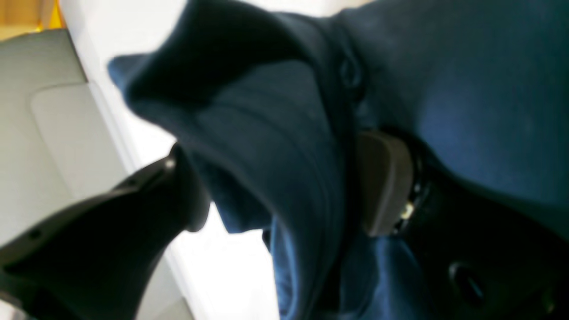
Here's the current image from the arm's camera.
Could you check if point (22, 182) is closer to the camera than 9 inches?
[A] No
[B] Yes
A
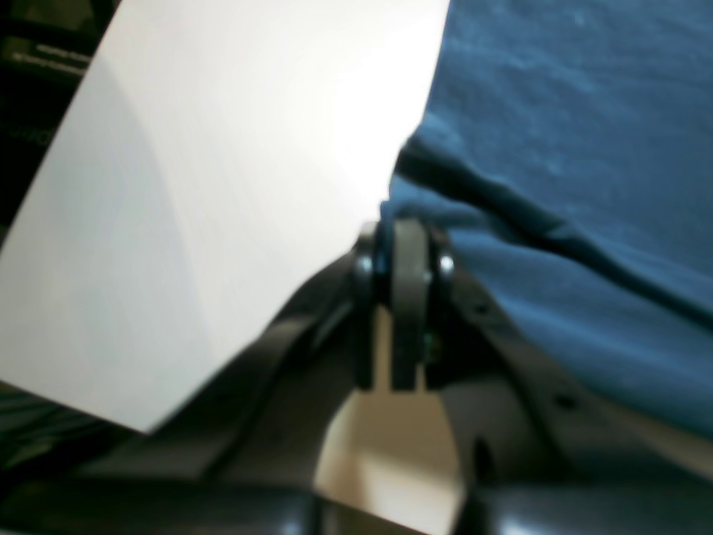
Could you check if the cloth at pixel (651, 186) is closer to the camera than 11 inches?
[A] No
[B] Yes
B
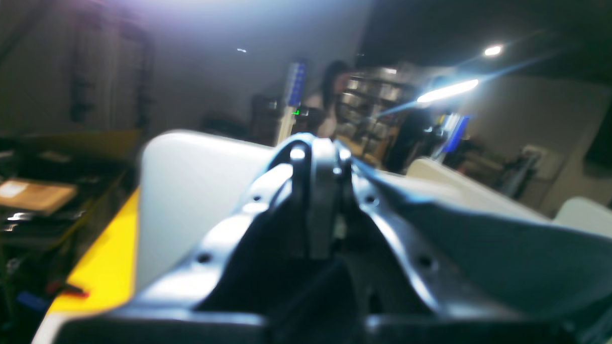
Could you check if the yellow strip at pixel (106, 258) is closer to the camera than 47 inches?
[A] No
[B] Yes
B
